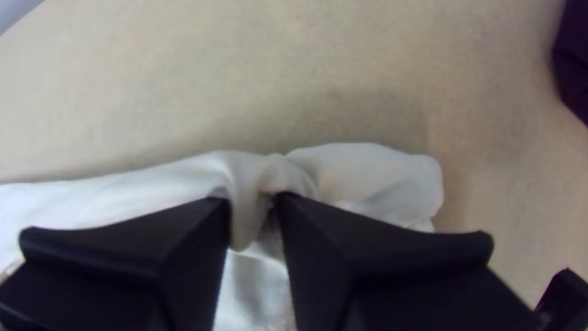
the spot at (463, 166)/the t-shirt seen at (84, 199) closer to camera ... the spot at (463, 166)
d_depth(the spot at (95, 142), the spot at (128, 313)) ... 133 mm
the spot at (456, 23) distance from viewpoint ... 121 mm
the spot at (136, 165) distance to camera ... 159 mm
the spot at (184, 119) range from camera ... 151 mm
